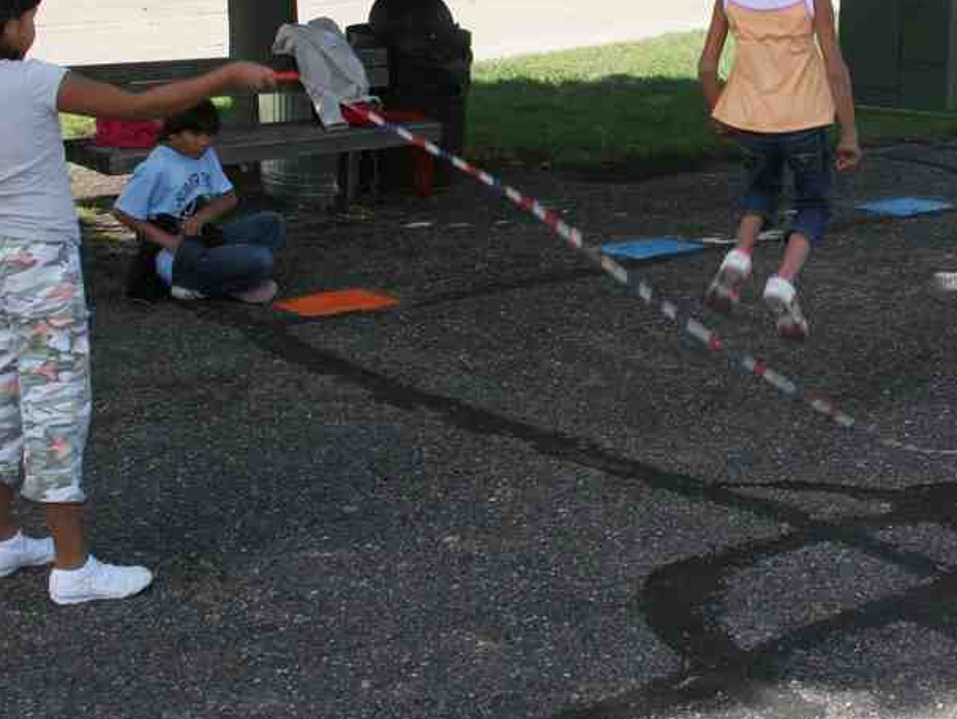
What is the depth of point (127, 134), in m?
8.938
